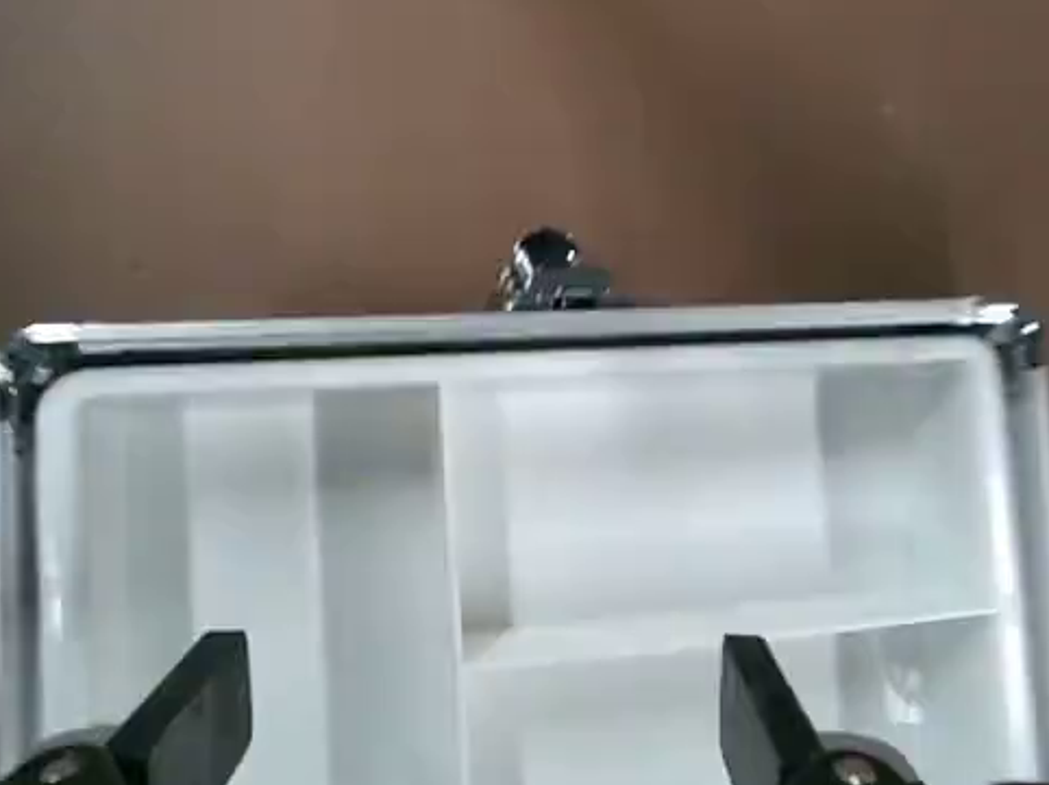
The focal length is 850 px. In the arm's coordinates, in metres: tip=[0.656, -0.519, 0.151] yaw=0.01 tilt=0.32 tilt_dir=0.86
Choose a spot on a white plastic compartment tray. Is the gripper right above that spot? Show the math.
White plastic compartment tray: at (484, 559)
Spot straight below the gripper: (449, 590)
Error right in the image ≈ 0.010 m
Error up in the image ≈ 0.008 m
Image right, in the arm's axes = (cos(yaw), sin(yaw)) = (cos(0.01), sin(0.01)) = (1.000, 0.010)
Image up, in the arm's axes = (-sin(yaw), cos(yaw)) = (-0.010, 1.000)
Move = error right × image right + error up × image up = 0.010 × (1.000, 0.010) + 0.008 × (-0.010, 1.000) = (0.010, 0.008) m
Goal = tip + move = (0.656, -0.519) + (0.010, 0.008) = (0.666, -0.511) m
Distance to move = √(0.010² + 0.008²) = 0.013 m
Lined up (within 0.02 m)? 0.013 < 0.02, so yes
